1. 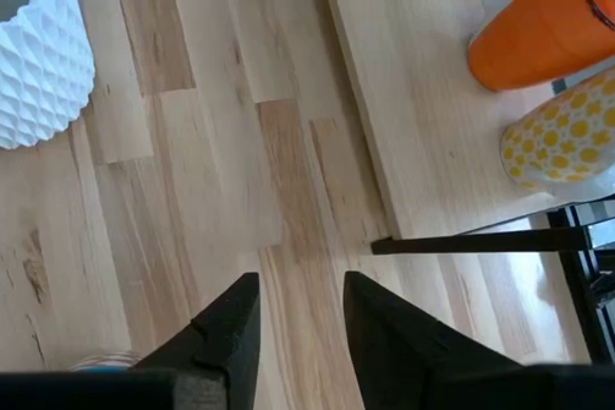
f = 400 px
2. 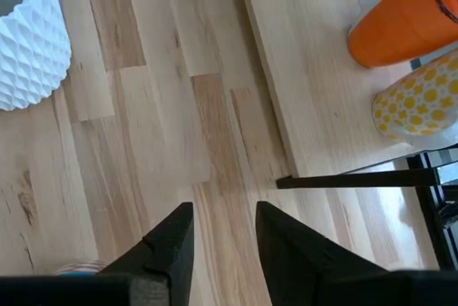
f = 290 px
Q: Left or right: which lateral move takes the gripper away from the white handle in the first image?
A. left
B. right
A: A. left
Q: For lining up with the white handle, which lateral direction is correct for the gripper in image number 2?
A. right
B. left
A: A. right
